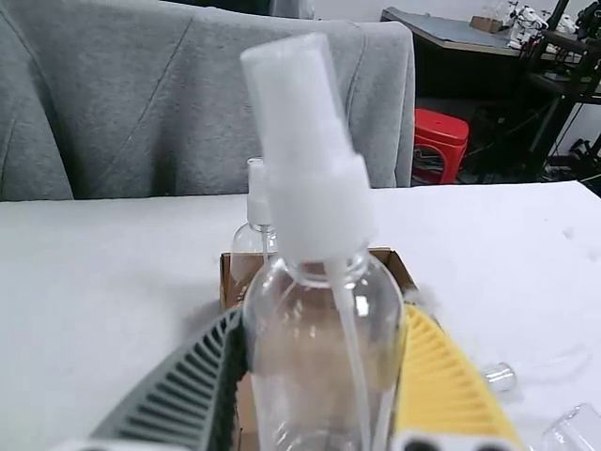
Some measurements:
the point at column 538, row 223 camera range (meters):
0.544
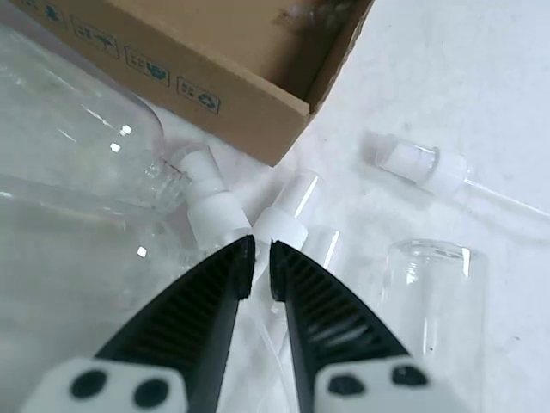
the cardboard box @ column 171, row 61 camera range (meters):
0.136
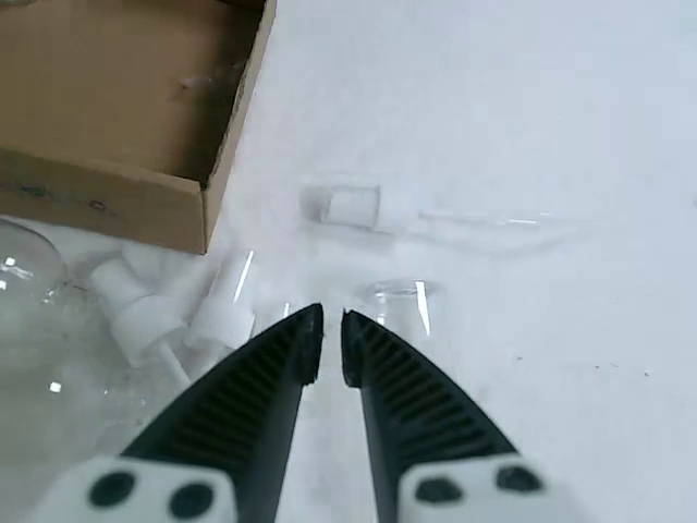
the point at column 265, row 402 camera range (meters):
0.097
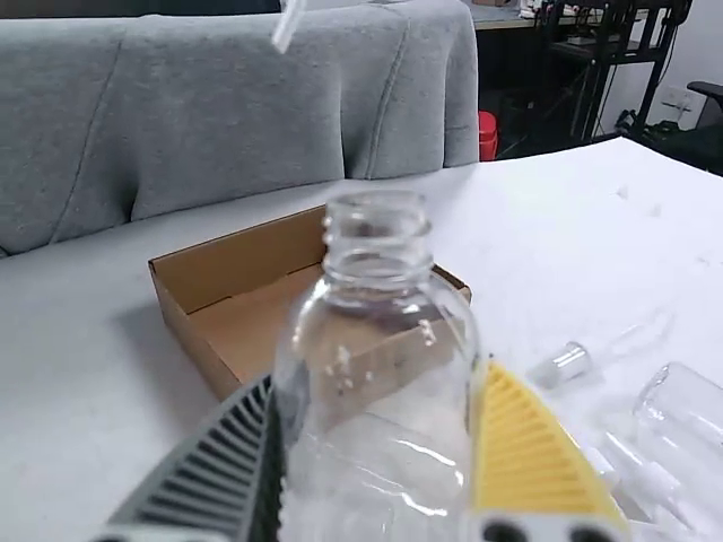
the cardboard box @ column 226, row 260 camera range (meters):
0.363
